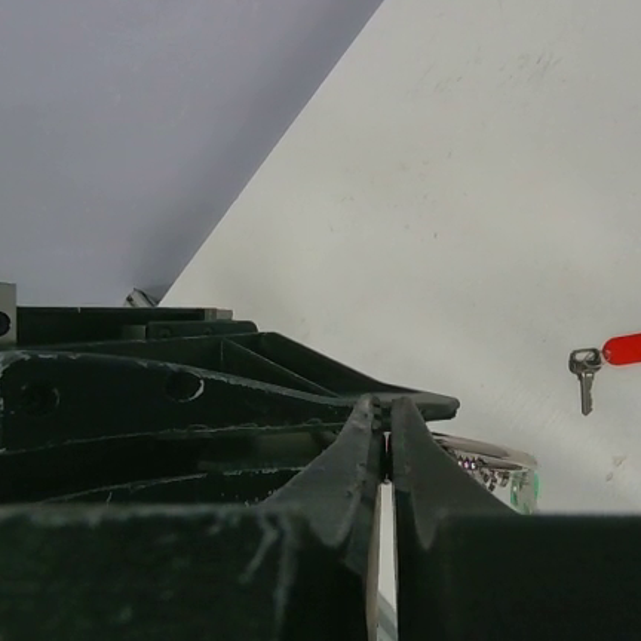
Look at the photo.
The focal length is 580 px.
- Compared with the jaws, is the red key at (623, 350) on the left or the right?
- Right
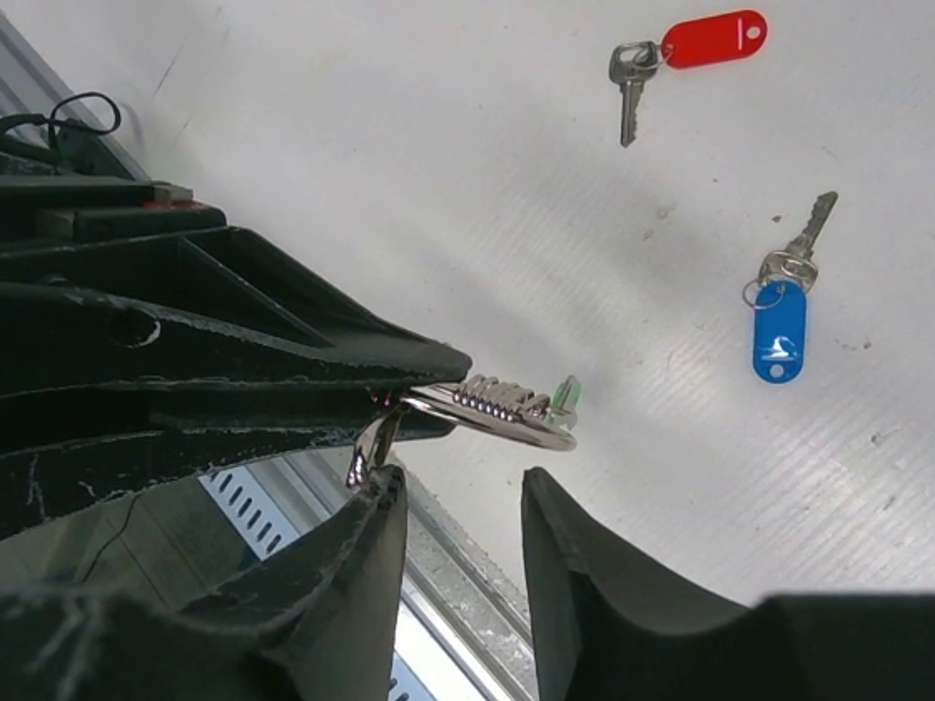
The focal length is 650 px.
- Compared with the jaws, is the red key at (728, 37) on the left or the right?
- Right
